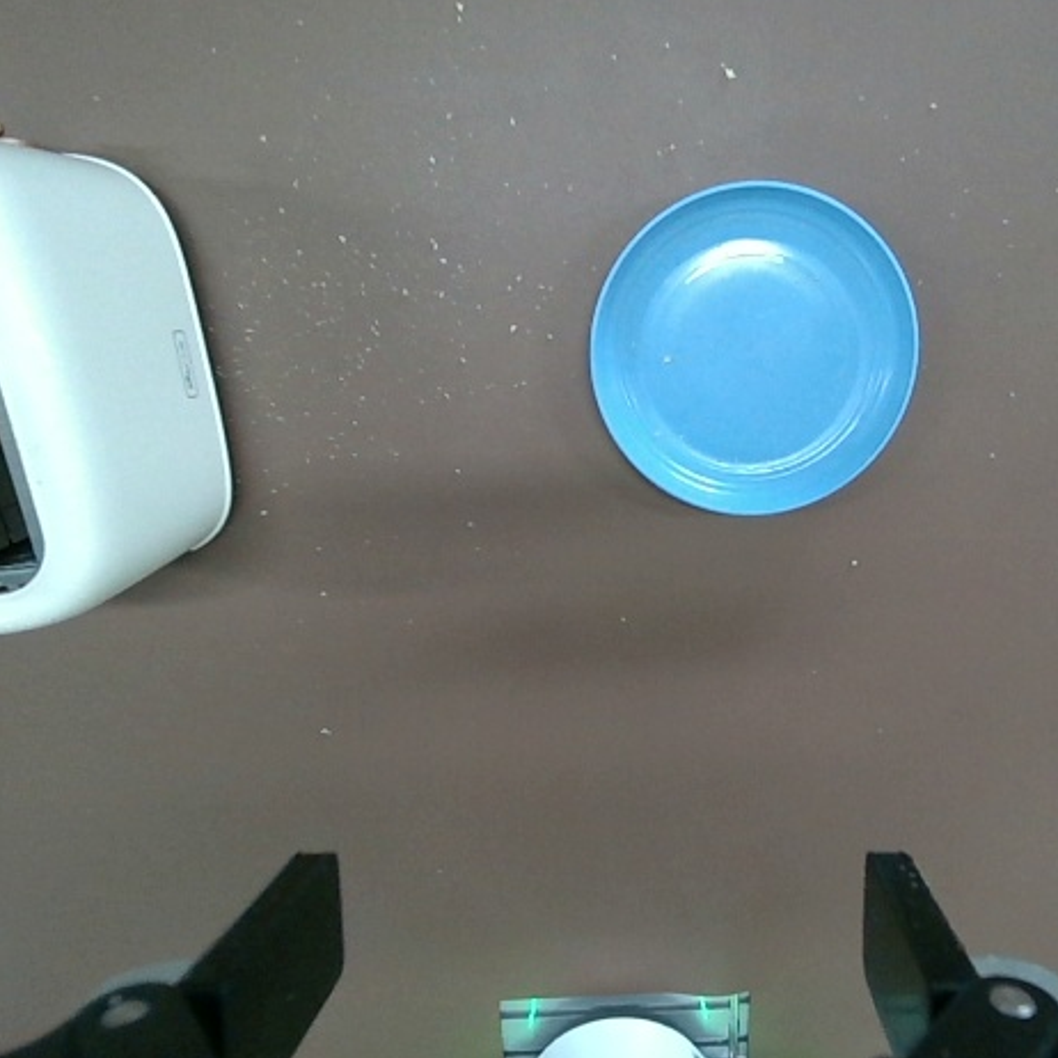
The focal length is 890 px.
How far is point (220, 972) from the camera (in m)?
0.114
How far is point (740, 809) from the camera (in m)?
0.650
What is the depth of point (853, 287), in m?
0.537
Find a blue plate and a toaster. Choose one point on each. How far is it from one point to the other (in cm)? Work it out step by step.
Blue plate: at (754, 351), depth ≈ 54.9 cm
Toaster: at (76, 472), depth ≈ 39.5 cm
Difference across the image ≈ 33.1 cm
Depth difference = 54.9 - 39.5 = 15.4 cm
Distance = √(difference across the image² + depth difference²) = √(33.1² + 15.4²) = 36.5 cm
